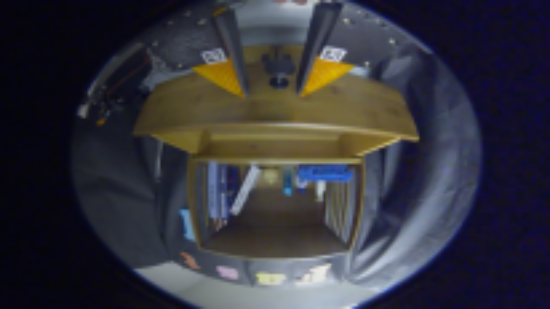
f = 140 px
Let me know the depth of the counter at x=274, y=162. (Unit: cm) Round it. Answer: Roughly 39 centimetres from the viewpoint.
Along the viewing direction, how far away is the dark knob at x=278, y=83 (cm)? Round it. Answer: 14 centimetres or so.
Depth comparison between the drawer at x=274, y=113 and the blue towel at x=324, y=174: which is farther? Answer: The blue towel is the more distant one.
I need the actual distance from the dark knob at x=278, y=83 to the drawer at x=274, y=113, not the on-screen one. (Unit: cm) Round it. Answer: roughly 4 centimetres
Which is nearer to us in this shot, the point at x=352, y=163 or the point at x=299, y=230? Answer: That's the point at x=352, y=163.
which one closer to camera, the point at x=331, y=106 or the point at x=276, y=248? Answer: The point at x=331, y=106 is closer.
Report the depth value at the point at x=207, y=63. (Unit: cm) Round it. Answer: Maybe 7 centimetres.
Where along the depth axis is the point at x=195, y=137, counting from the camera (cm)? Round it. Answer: The camera is 37 centimetres from the point at x=195, y=137.
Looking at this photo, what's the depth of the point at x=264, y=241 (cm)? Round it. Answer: Depth: 47 centimetres.
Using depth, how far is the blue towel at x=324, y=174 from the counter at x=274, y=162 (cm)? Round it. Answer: It comes to 17 centimetres.
